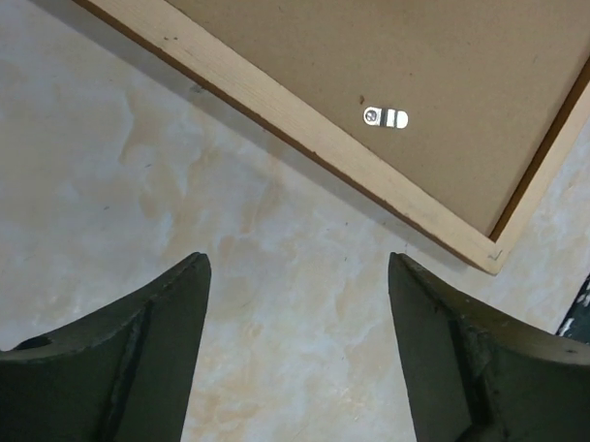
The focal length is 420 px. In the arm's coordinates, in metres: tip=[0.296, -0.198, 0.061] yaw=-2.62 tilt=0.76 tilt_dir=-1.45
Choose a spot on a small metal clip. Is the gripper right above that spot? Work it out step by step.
Small metal clip: at (378, 116)
Going straight down, the gripper lands at: (263, 235)
Gap right in the image ≈ 0.050 m
Gap up in the image ≈ 0.054 m
Image right, in the arm's axes = (cos(yaw), sin(yaw)) = (cos(-2.62), sin(-2.62)) = (-0.867, -0.498)
Image up, in the arm's axes = (-sin(yaw), cos(yaw)) = (0.498, -0.867)
Move = gap right × image right + gap up × image up = 0.050 × (-0.867, -0.498) + 0.054 × (0.498, -0.867) = (-0.016, -0.072) m
New position = tip + move = (0.296, -0.198) + (-0.016, -0.072) = (0.280, -0.270) m
Distance to move = √((-0.016)² + (-0.072)²) = 0.074 m
Lined up (within 0.02 m)? 0.074 ≥ 0.02, so no
